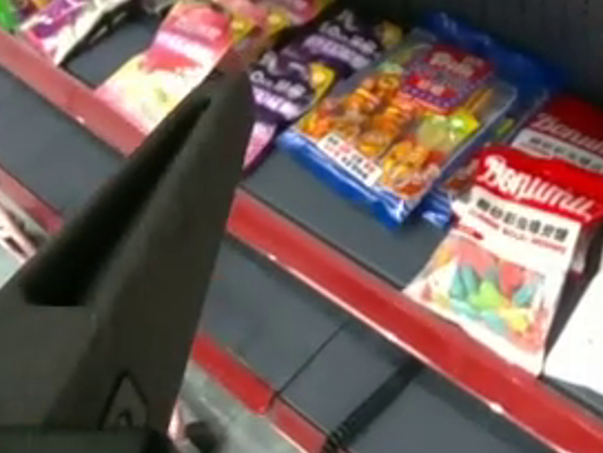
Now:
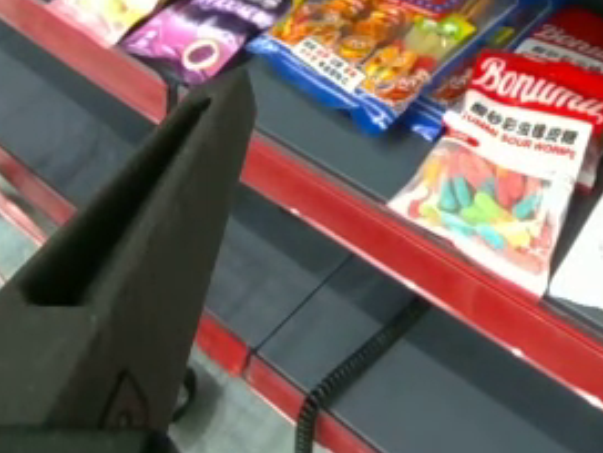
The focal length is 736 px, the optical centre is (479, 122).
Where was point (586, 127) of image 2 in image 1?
[575, 226]
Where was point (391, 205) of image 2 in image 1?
[407, 291]
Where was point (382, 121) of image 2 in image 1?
[398, 213]
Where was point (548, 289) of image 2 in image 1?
[543, 369]
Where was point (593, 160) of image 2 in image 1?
[581, 250]
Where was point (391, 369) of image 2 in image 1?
[403, 410]
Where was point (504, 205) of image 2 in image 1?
[505, 293]
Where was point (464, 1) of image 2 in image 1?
[468, 96]
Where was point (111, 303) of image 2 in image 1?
on the gripper
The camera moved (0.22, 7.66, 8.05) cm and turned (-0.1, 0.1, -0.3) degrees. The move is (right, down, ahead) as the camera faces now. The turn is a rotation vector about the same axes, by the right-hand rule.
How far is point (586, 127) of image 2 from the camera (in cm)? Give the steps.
In image 1: (575, 226)
Lens distortion: small
With the camera's turn undone = (575, 226) rotated by (0.1, -0.1, 0.3) degrees = (573, 225)
Parallax in y = 225 - 127 = 98 px
Pixels from centre = 225 - 122 = 103 px
Depth = (focal length · move down - pixels from centre · move ahead) / parallax = (736 · 7.66 - 103 · 8.05) / 98 = (5637.76 - 829.15) / 98 = 4808.61 / 98 = 49.1 cm
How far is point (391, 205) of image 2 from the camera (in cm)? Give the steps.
In image 1: (407, 291)
Lens distortion: small
With the camera's turn undone = (407, 291) rotated by (0.1, -0.1, 0.3) degrees = (405, 289)
Parallax in y = 289 - 205 = 84 px
Pixels from centre = 289 - 122 = 167 px
Depth = (focal length · move down - pixels from centre · move ahead) / parallax = (736 · 7.66 - 167 · 8.05) / 84 = (5637.76 - 1344.35) / 84 = 4293.41 / 84 = 51.1 cm
